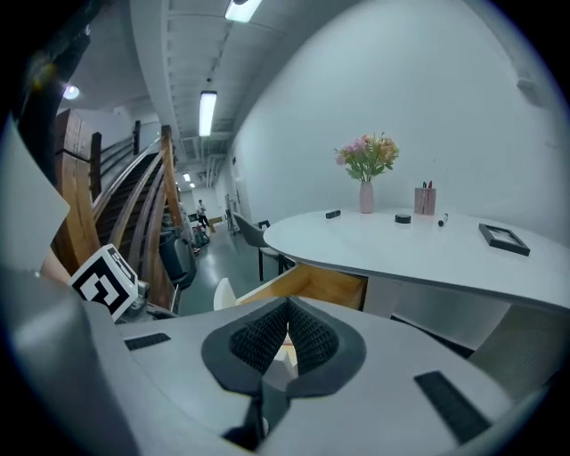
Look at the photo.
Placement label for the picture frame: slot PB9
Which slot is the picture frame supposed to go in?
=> The picture frame should go in slot PB9.
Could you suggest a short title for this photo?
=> Gripper's View of a Bright Workspace
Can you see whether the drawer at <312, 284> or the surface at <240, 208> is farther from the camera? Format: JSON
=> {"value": "surface at <240, 208>"}
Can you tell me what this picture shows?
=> A wide-angle view over a dark gripper shows a white table with a flower vase, a pen holder and a frame, next to a long corridor and a wooden-railed staircase.
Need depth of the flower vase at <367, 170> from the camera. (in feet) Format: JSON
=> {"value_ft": 1.6}
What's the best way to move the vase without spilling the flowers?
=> Hold it upright and grip gently
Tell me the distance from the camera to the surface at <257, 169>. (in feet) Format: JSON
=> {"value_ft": 6.2}
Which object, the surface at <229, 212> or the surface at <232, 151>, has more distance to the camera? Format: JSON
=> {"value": "surface at <229, 212>"}
